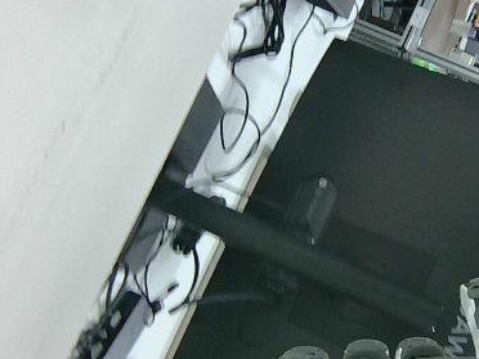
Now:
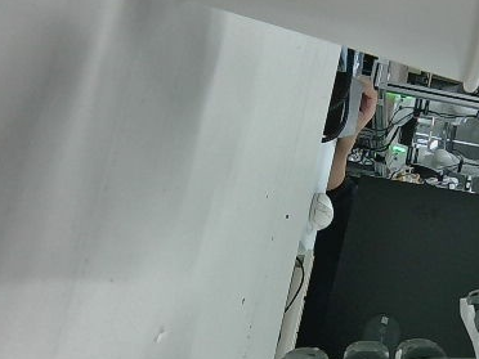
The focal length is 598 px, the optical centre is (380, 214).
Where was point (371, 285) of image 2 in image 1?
[318, 146]
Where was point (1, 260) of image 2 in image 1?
out of view
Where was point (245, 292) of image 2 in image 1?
out of view
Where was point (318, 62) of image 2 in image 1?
out of view
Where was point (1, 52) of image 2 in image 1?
out of view
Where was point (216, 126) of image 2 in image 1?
out of view
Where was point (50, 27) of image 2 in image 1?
out of view
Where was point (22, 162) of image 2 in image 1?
out of view
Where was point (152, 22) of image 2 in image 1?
out of view
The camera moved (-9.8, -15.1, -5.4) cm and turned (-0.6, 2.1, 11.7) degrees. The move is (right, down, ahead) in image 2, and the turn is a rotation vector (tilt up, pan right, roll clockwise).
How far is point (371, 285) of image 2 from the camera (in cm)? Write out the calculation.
Same point in image 1: (318, 146)
Lens distortion: small
Corrected for the turn = (318, 146) rotated by (0.6, -2.1, -11.7) degrees = (283, 156)
Parallax in y = 156 − 285 = -129 px
Pixels from centre = 156 − 214 = -58 px
Depth = (focal length × move down − pixels from centre × move ahead) ÷ parallax = (598 × (-15.1) − (-58) × (-5.4)) ÷ (-129) = (-9029.8 − 313.2) ÷ (-129) = -9343 ÷ (-129) = 72.4 cm
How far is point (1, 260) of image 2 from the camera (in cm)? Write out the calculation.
Same point in image 1: out of view, so can't triangulate
Estimated depth ≈ 14.0 cm
